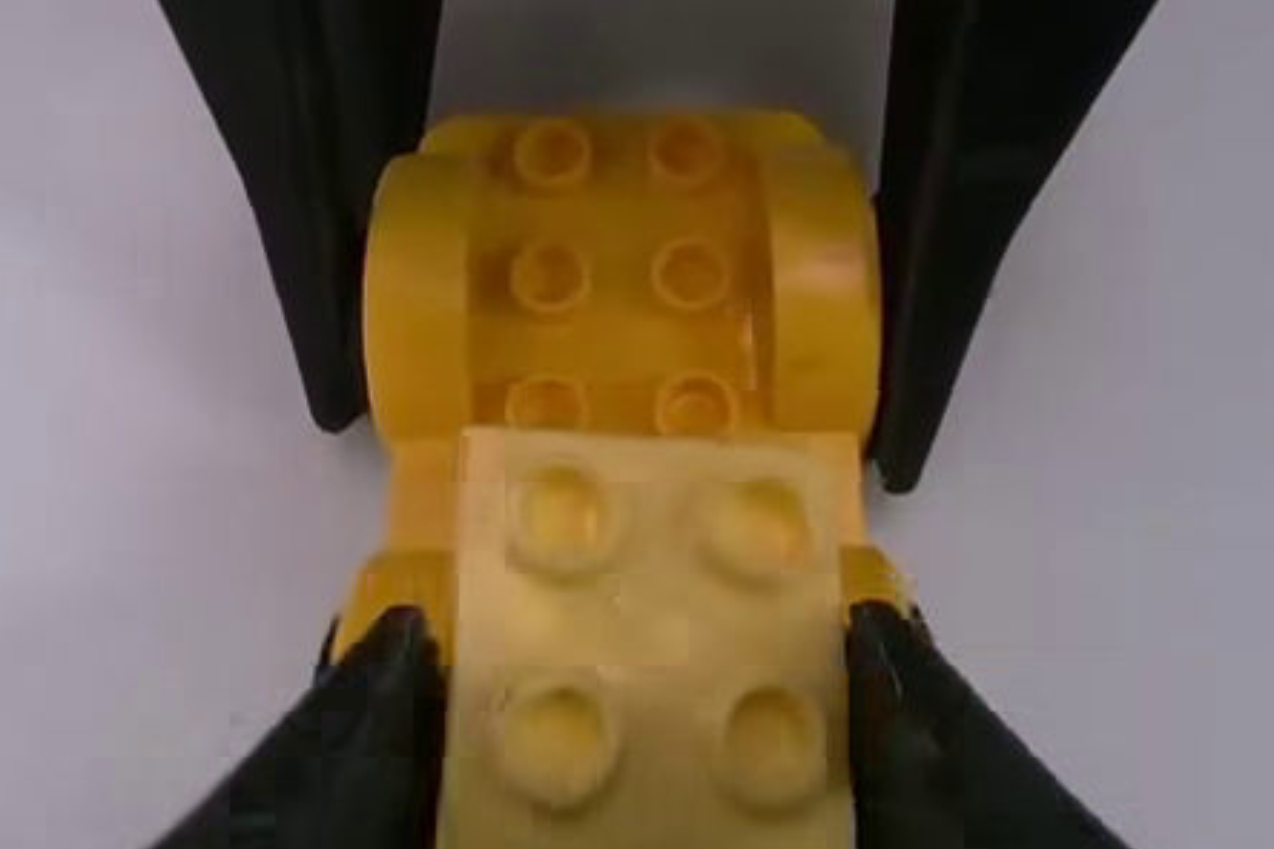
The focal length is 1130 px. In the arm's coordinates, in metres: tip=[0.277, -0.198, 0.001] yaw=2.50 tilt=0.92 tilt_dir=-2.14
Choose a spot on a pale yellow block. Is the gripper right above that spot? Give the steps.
Pale yellow block: at (655, 672)
Where the gripper would land: (627, 669)
Offset right in the picture ~ 0.003 m
Offset up in the picture ~ -0.002 m
Picture right, in the arm's axes = (cos(yaw), sin(yaw)) = (cos(2.50), sin(2.50)) = (-0.801, 0.598)
Picture up, in the arm's axes = (-sin(yaw), cos(yaw)) = (-0.598, -0.801)
Move = offset right * picture right + offset up * picture up = 0.003 * (-0.801, 0.598) + (-0.002) * (-0.598, -0.801) = (-0.001, 0.003) m
New position = tip + move = (0.277, -0.198) + (-0.001, 0.003) = (0.276, -0.195) m
Distance to move = sqrt((-0.001)**2 + 0.003**2) = 0.003 m
Lined up (within 0.02 m)? 0.003 < 0.02, so yes
